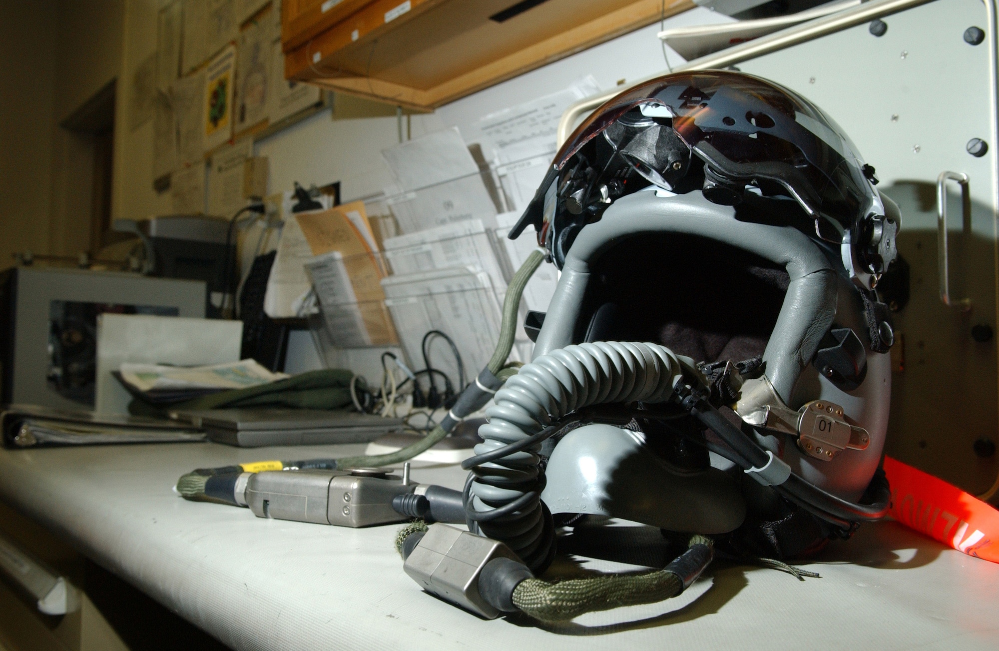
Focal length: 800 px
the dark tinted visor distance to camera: 58 centimetres
